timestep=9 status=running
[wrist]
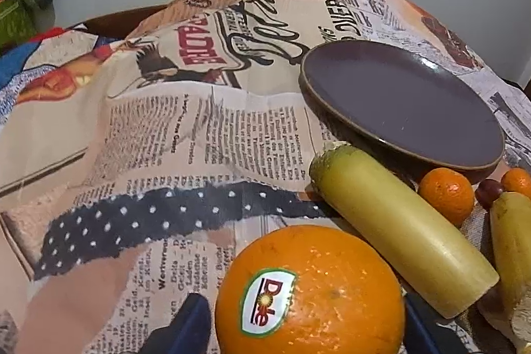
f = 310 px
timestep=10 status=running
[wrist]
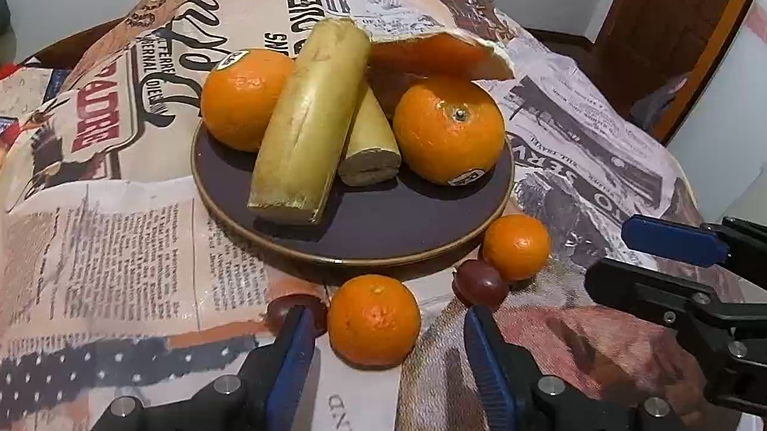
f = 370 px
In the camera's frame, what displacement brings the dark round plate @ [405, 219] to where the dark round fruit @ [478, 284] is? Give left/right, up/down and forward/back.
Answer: 3.2 cm to the right; 2.9 cm down; 3.2 cm back.
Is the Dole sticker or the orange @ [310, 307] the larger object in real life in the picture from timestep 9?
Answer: The orange.
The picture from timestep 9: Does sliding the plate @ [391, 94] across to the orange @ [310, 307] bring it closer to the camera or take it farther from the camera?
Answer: Closer.
